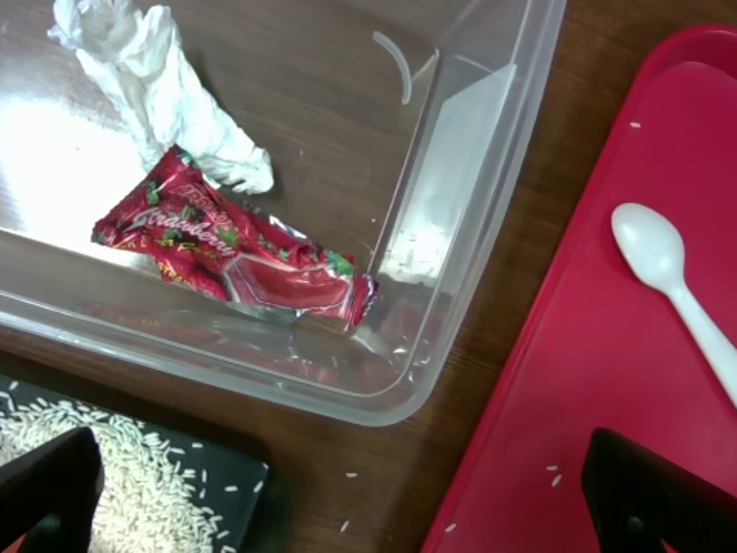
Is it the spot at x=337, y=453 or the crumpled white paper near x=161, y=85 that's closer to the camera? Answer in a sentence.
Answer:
From the camera's viewpoint, the closer of the spot at x=337, y=453 and the crumpled white paper near x=161, y=85 is the crumpled white paper near x=161, y=85.
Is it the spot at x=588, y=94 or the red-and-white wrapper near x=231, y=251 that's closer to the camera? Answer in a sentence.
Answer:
From the camera's viewpoint, the closer of the spot at x=588, y=94 and the red-and-white wrapper near x=231, y=251 is the red-and-white wrapper near x=231, y=251.
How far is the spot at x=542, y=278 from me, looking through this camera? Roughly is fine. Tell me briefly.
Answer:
Measured from the camera, the spot at x=542, y=278 is 27cm away.
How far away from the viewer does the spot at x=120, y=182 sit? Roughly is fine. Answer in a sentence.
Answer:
In camera coordinates, the spot at x=120, y=182 has a depth of 23cm.
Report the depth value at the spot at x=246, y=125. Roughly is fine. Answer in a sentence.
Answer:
The spot at x=246, y=125 has a depth from the camera of 24cm.
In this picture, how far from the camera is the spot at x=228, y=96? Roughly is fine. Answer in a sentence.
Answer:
Relative to the camera, the spot at x=228, y=96 sits at a depth of 24cm.
